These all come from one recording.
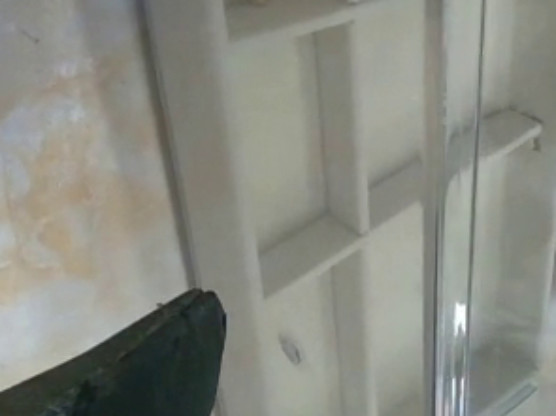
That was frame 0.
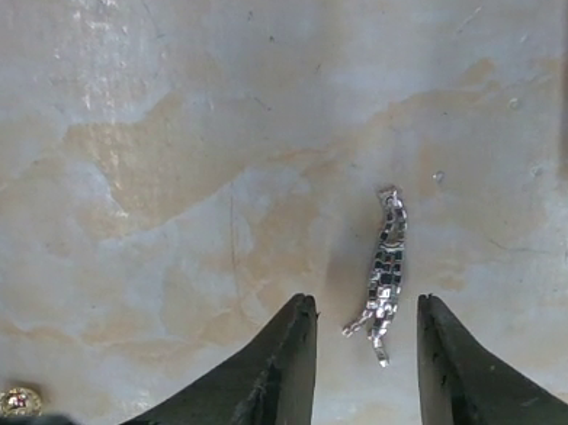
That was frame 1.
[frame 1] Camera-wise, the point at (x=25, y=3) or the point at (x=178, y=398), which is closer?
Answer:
Measured from the camera, the closer of the point at (x=25, y=3) and the point at (x=178, y=398) is the point at (x=178, y=398).
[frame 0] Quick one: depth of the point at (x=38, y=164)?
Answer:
Relative to the camera, the point at (x=38, y=164) sits at a depth of 21 cm.
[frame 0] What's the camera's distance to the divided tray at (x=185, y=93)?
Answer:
The divided tray at (x=185, y=93) has a depth from the camera of 20 cm.
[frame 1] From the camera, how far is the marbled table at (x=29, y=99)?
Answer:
The z-distance from the camera to the marbled table at (x=29, y=99) is 16 cm.
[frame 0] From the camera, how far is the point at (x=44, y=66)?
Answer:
Measured from the camera, the point at (x=44, y=66) is 20 cm away.
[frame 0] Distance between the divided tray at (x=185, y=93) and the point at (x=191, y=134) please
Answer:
The divided tray at (x=185, y=93) and the point at (x=191, y=134) sit about 1 cm from each other.
